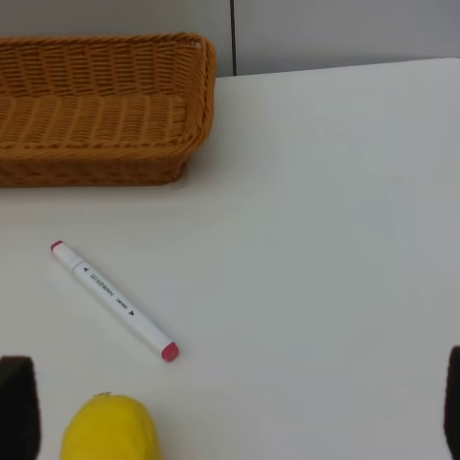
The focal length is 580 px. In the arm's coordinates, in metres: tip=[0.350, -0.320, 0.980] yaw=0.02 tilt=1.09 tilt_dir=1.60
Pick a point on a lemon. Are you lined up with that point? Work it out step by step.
Lemon: pixel (110, 429)
Where the gripper would land, going straight down: below the image
Error right in the image ≈ -0.076 m
Error up in the image ≈ 0.077 m
Image right, in the arm's axes = (cos(yaw), sin(yaw)) = (cos(0.02), sin(0.02)) = (1.000, 0.020)
Image up, in the arm's axes = (-sin(yaw), cos(yaw)) = (-0.020, 1.000)
Move = error right × image right + error up × image up = -0.076 × (1.000, 0.020) + 0.077 × (-0.020, 1.000) = (-0.078, 0.075) m
Goal = tip + move = (0.350, -0.320) + (-0.078, 0.075) = (0.272, -0.245) m
Length of the move = √((-0.078)² + 0.075²) = 0.108 m
Lined up (within 0.02 m)? 0.108 ≥ 0.02, so no
